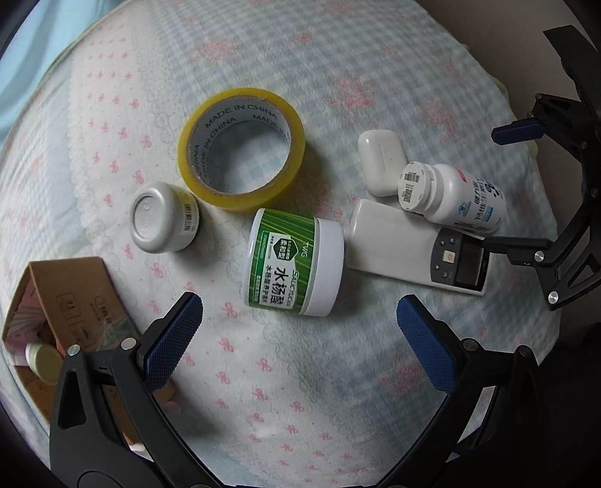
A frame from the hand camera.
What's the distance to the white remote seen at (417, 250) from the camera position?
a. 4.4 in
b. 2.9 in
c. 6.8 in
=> c
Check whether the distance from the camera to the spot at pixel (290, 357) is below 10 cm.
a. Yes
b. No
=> b
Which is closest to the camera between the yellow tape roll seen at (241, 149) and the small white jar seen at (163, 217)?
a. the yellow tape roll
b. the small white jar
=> b
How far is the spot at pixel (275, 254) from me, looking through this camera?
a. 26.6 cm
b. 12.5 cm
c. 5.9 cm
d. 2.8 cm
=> b
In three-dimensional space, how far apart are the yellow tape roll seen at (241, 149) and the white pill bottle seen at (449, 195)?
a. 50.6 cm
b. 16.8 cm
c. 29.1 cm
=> b
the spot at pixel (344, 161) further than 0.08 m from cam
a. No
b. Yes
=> b
